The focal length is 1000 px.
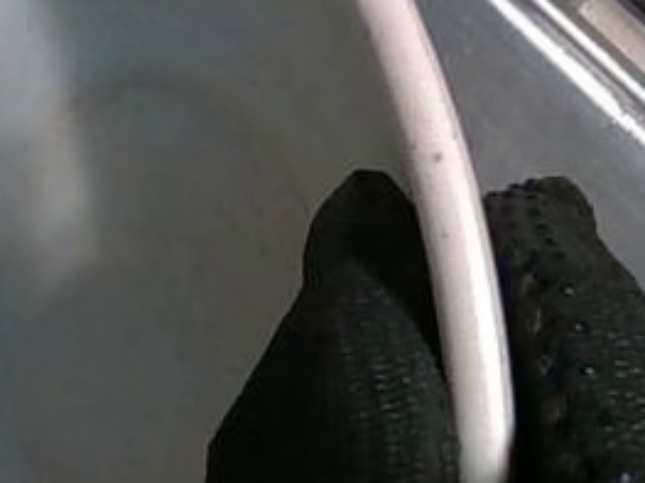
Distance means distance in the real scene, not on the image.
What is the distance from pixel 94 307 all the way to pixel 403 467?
0.301 feet

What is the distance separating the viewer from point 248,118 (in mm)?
122

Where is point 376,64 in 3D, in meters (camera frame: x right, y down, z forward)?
(0.004, -0.013, 0.069)

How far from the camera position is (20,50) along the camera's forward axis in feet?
0.462

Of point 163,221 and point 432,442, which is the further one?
point 163,221

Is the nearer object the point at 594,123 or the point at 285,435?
the point at 285,435

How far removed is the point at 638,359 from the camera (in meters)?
0.065

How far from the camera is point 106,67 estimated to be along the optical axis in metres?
0.137

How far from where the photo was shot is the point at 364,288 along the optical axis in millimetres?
72

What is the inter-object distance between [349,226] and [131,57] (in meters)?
0.066

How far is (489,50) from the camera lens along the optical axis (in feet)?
1.209

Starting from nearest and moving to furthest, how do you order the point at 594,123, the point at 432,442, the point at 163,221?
1. the point at 432,442
2. the point at 163,221
3. the point at 594,123

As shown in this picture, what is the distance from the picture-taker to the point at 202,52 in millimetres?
123

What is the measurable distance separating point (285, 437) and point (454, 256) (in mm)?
16

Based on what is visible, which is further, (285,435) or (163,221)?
(163,221)

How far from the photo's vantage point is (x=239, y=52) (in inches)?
4.63

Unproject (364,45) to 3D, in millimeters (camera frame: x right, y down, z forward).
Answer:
(3, -14, 70)

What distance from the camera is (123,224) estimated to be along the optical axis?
14.1 centimetres

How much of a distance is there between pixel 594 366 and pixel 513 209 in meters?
0.019

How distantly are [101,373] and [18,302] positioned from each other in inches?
0.71

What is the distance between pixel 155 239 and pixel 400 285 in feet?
0.235

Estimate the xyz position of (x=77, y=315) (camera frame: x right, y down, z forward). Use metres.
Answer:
(-0.035, 0.010, 0.146)

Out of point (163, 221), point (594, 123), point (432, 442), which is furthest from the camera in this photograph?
point (594, 123)
